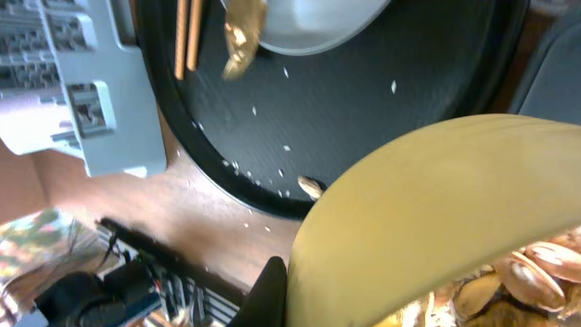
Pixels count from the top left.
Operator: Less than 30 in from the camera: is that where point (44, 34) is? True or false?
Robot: True.
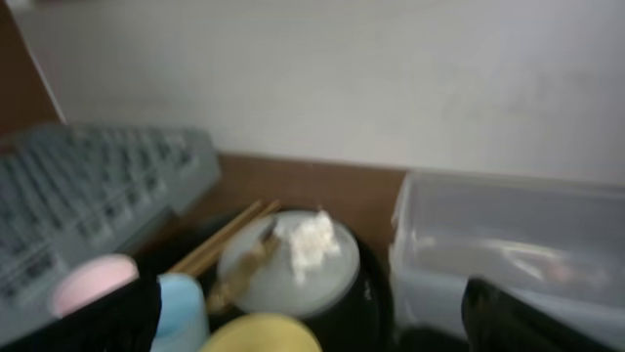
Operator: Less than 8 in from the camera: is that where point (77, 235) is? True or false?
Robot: False.
